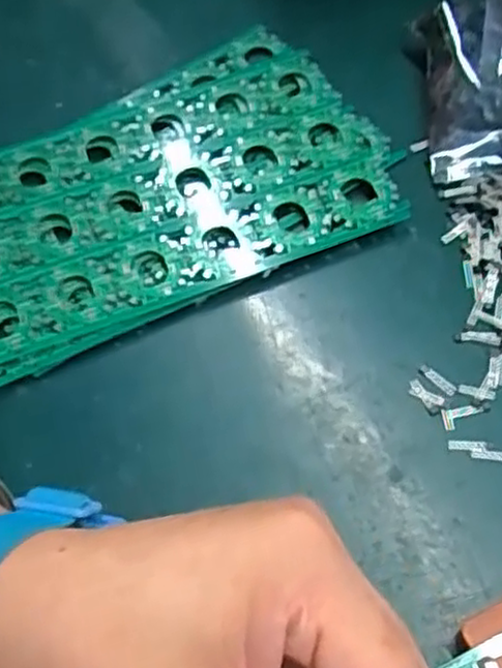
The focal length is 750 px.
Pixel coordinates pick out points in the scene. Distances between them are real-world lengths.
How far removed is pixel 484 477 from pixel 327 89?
8.61 inches

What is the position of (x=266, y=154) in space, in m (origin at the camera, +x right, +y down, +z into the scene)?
(0.008, -0.086, 0.379)

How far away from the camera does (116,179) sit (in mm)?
378

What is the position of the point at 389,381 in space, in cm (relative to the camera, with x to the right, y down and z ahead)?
(5.8, 2.0, 30.9)

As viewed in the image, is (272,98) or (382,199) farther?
(272,98)

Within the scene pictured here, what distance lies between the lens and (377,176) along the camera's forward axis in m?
0.364

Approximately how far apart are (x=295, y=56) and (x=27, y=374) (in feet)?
0.721

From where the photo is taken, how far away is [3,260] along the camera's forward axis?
0.355 metres

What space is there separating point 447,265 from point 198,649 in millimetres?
233

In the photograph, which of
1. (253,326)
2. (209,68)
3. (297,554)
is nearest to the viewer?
(297,554)

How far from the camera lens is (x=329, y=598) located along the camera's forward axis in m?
0.155

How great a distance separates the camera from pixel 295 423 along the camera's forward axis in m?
0.303

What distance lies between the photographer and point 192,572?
6.29 inches

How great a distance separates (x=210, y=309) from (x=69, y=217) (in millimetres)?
84

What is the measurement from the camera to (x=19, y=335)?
0.330 m

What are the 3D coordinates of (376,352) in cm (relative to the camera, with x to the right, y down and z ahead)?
(5.3, 0.8, 31.8)

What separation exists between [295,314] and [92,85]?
0.190m

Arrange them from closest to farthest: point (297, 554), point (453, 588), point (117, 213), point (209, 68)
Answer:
point (297, 554)
point (453, 588)
point (117, 213)
point (209, 68)

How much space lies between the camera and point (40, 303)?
1.113 feet

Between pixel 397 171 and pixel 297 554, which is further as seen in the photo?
pixel 397 171

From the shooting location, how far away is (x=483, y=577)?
0.849ft

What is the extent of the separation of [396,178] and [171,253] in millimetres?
113

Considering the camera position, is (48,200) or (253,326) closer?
(253,326)
